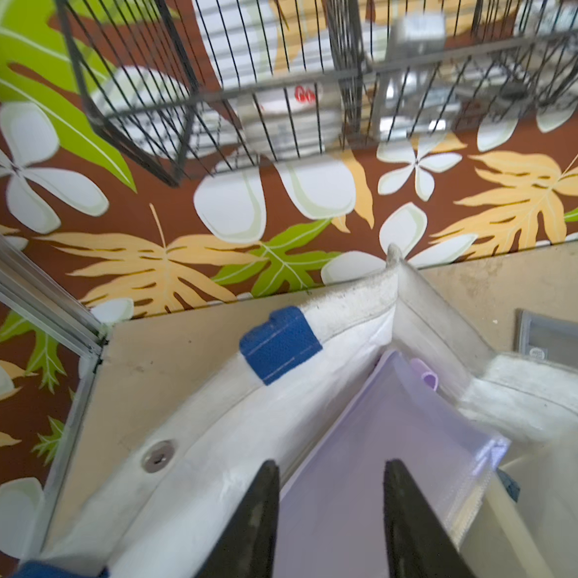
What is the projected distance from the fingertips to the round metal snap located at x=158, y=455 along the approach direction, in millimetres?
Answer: 45 millimetres
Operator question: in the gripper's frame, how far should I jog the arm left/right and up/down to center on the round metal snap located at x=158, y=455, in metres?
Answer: 0.082 metres to the left, 0.047 metres down
